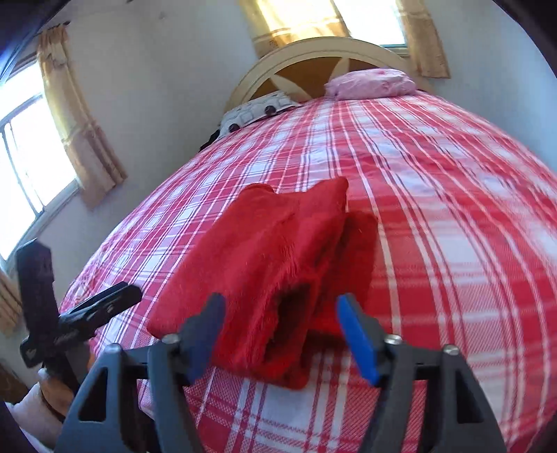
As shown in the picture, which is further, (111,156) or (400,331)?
(111,156)

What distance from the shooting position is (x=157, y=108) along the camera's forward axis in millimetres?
1564

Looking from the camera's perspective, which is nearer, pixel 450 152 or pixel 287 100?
pixel 450 152

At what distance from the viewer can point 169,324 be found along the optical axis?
18.1 cm

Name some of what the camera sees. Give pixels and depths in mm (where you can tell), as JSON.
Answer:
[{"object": "pink pillow", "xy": [372, 81], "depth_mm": 929}, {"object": "headboard", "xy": [313, 52]}, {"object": "patterned pillow", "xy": [257, 109], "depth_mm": 1255}]

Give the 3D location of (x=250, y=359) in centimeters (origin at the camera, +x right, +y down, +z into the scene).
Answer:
(-2.1, 8.1, 13.0)

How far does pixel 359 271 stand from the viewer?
0.198 m

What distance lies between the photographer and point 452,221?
19.9cm

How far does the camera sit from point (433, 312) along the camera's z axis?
0.140 m

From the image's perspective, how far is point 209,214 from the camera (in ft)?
1.466

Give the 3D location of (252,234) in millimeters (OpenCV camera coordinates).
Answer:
(-32, -6, 246)

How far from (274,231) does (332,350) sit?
0.124 metres

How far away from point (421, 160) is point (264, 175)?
357 mm

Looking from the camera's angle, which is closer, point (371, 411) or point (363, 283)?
point (371, 411)

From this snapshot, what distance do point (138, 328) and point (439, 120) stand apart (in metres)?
0.960

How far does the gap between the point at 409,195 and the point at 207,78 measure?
211.8cm

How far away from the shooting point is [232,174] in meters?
0.573

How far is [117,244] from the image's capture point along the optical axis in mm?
549
